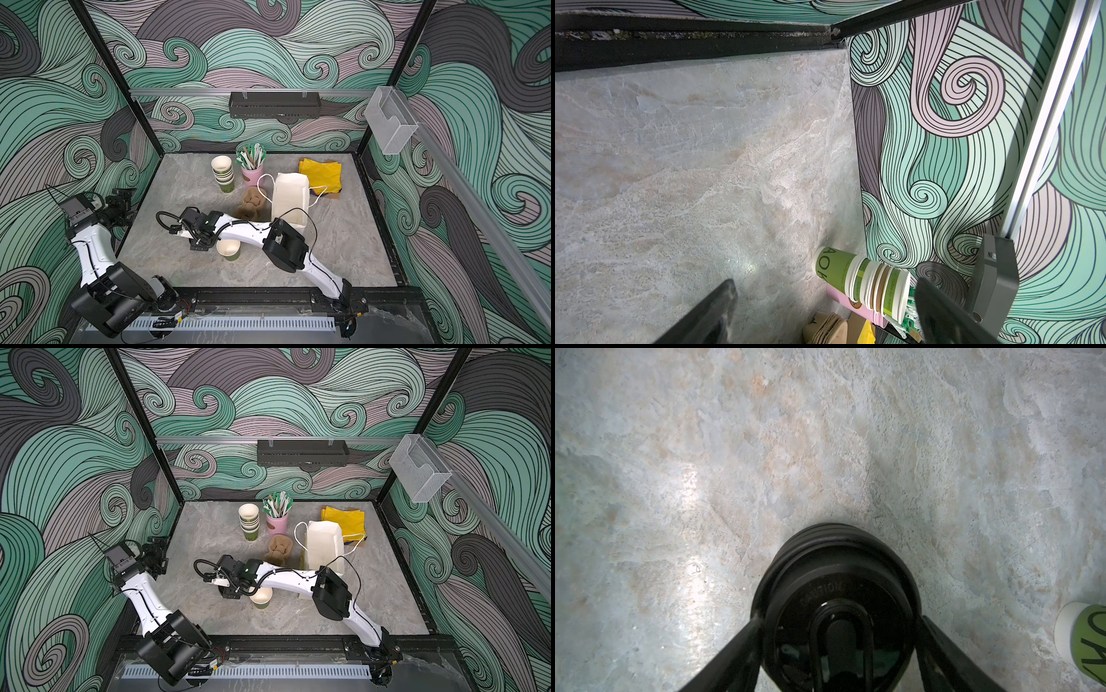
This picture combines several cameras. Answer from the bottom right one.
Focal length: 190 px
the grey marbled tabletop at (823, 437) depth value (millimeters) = 144
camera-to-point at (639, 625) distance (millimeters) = 116
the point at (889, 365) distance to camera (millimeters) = 157
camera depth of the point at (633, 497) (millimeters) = 116
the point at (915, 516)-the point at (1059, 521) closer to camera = point at (915, 516)
